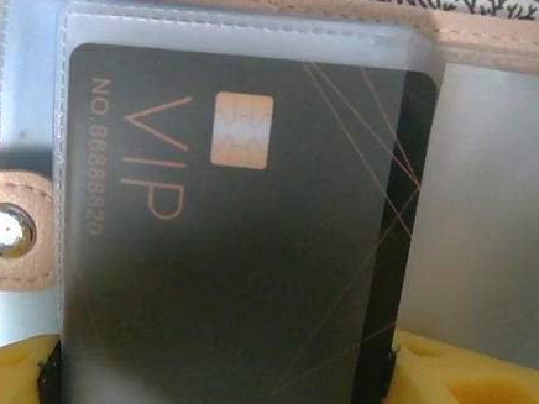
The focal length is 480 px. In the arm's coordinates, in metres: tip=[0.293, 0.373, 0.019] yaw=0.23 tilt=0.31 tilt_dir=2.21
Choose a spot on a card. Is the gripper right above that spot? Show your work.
Card: at (242, 189)
Spot straight below the gripper: (212, 353)
Gap right in the image ≈ 0.006 m
Gap up in the image ≈ 0.036 m
Image right, in the arm's axes = (cos(yaw), sin(yaw)) = (cos(0.23), sin(0.23)) = (0.974, 0.228)
Image up, in the arm's axes = (-sin(yaw), cos(yaw)) = (-0.228, 0.974)
Move = gap right × image right + gap up × image up = 0.006 × (0.974, 0.228) + 0.036 × (-0.228, 0.974) = (-0.002, 0.036) m
Goal = tip + move = (0.293, 0.373) + (-0.002, 0.036) = (0.291, 0.409) m
Length of the move = √((-0.002)² + 0.036²) = 0.036 m
Lined up (within 0.02 m)? 0.036 ≥ 0.02, so no
